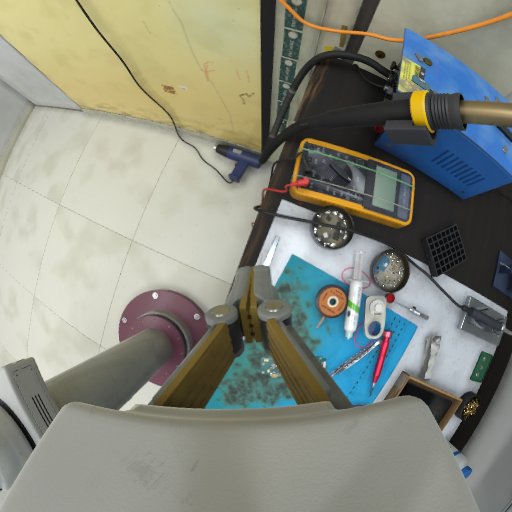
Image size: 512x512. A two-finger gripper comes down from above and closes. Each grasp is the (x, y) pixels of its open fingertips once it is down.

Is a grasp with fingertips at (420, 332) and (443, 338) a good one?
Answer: Yes

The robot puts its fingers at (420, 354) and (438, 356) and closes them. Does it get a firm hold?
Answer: Yes

